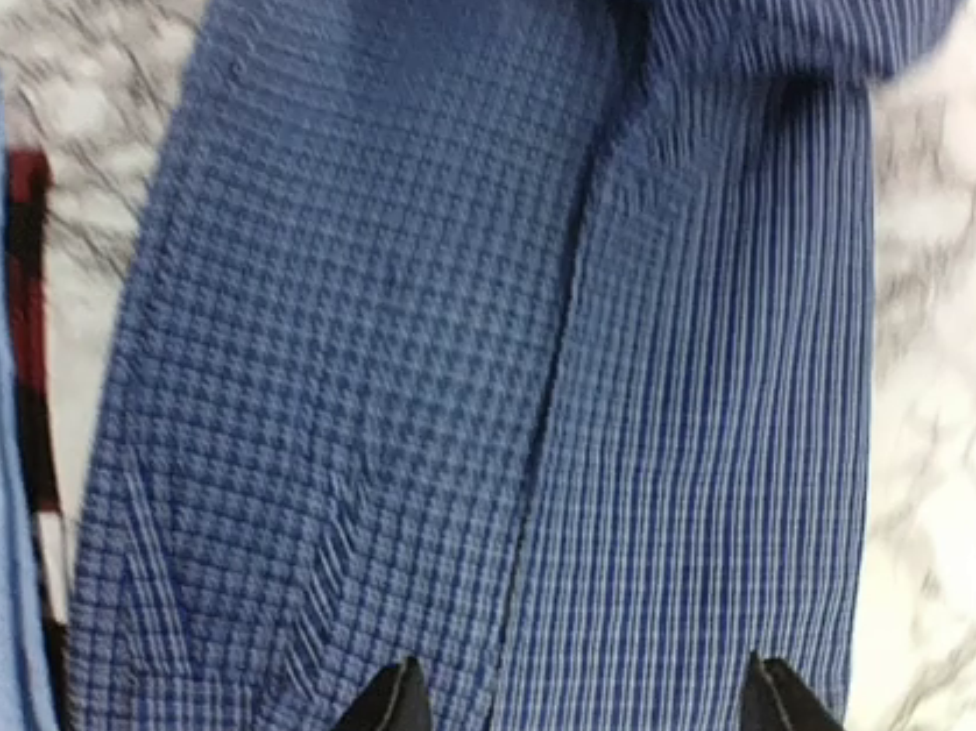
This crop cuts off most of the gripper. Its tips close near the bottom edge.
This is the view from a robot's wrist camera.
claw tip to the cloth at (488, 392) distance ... 168 mm
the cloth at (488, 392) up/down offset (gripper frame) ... down 50 mm
